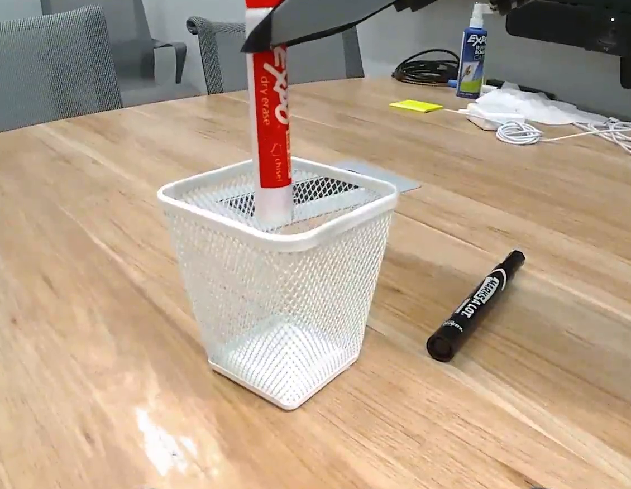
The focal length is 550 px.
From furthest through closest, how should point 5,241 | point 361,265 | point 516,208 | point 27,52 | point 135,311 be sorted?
point 27,52 → point 516,208 → point 5,241 → point 135,311 → point 361,265

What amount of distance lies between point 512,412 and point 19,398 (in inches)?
11.19

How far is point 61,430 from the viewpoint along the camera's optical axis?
0.28 metres

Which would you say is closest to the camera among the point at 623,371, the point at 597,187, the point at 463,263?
the point at 623,371

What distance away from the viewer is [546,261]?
47.0cm

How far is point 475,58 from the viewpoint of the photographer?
3.835 feet

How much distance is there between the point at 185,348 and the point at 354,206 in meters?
0.14

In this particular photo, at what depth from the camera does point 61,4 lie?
7.493 feet

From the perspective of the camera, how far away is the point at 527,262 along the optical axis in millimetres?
469

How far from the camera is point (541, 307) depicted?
15.68 inches

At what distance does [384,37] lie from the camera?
1.61 meters

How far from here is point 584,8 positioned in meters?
1.02

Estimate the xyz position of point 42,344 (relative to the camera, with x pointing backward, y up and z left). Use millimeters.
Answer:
(-348, -61, 180)

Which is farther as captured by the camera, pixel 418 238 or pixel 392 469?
pixel 418 238

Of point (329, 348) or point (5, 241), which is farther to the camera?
point (5, 241)

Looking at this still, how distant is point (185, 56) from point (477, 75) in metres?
1.65

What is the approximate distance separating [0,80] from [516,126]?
36.44 inches

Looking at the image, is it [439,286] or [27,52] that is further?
[27,52]

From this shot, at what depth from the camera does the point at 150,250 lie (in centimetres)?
47.6

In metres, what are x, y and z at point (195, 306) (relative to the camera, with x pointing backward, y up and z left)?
(-0.301, -0.032, 0.067)

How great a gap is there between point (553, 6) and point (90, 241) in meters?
1.00

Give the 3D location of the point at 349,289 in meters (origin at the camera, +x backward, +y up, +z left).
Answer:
(-0.285, -0.021, -0.018)

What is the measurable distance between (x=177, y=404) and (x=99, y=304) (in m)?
0.13
